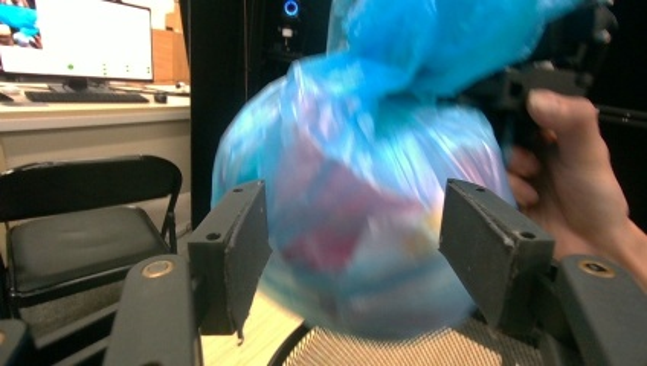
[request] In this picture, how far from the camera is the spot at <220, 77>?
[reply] 1.438 m
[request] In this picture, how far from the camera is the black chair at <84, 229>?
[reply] 1.081 m
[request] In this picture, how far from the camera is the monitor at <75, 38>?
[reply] 1.427 m
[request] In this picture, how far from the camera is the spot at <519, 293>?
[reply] 0.071 m
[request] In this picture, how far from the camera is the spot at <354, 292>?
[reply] 0.140 m
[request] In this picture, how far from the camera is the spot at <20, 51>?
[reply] 1.306 m
